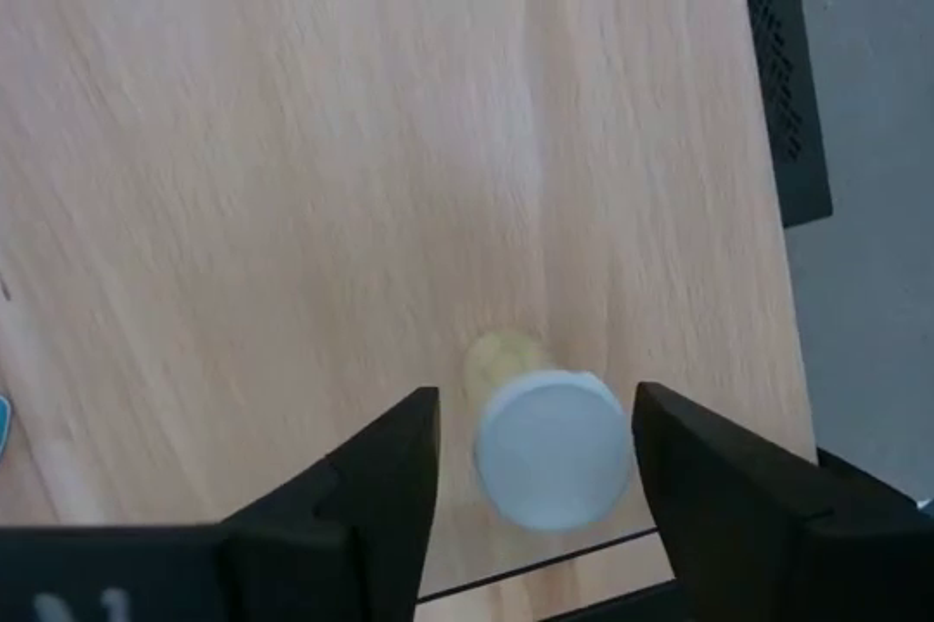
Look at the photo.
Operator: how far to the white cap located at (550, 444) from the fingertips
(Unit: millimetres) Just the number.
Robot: 18
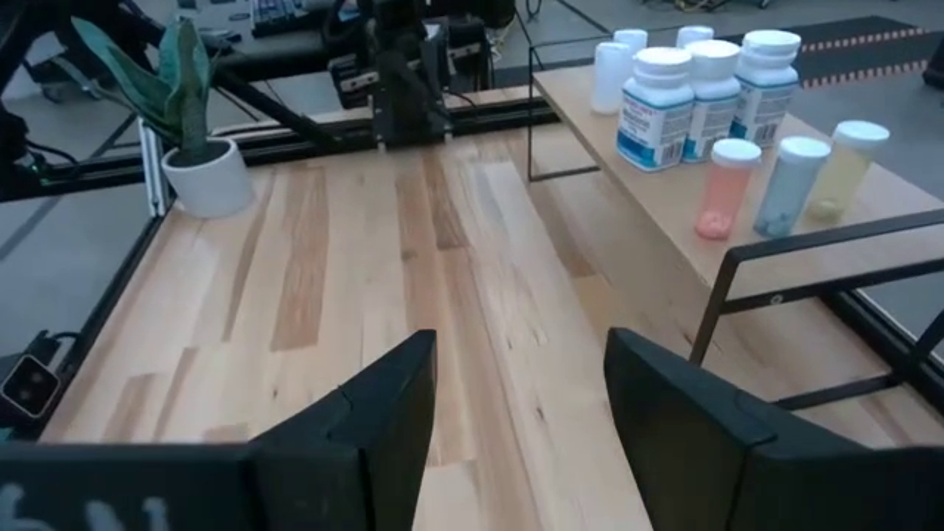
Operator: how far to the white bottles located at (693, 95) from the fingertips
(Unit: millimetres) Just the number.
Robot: 341
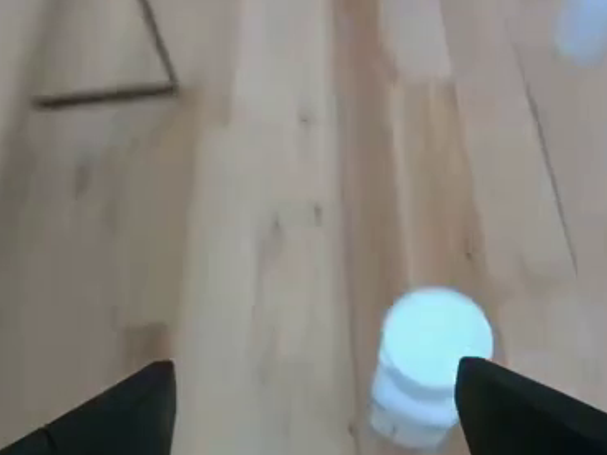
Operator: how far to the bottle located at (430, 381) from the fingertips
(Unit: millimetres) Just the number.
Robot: 92
